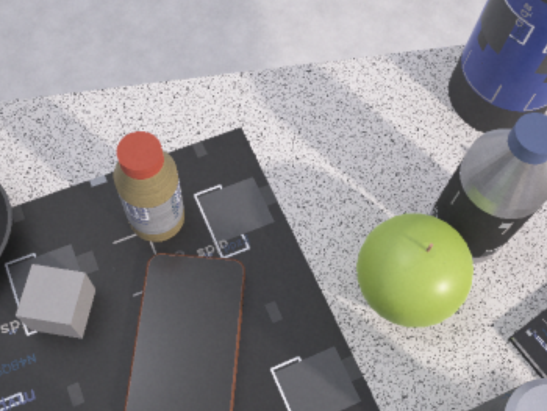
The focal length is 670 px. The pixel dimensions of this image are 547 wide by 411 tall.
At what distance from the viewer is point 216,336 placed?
0.49 metres

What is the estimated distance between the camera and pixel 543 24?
466mm

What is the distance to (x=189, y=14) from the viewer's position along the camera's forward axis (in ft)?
5.71

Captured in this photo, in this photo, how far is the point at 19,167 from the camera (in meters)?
0.55

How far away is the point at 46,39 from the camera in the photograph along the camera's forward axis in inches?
66.28

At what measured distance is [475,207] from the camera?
1.512 ft

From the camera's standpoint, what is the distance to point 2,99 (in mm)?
1603

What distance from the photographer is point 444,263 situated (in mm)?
453

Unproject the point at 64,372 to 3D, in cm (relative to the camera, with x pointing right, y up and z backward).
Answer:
(-15.1, -12.2, -48.4)

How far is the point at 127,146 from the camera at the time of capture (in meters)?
0.45
